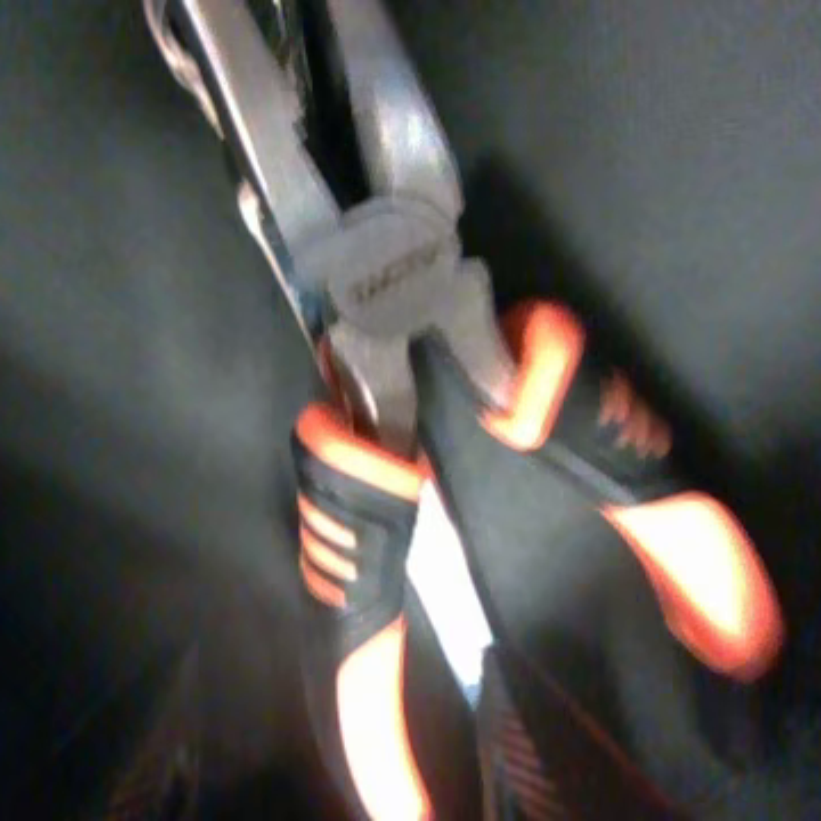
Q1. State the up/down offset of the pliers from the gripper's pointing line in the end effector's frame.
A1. up: 1.1 inches

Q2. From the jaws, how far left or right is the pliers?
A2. right: 0.3 inches

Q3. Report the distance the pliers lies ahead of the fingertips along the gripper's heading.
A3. about 0.5 inches

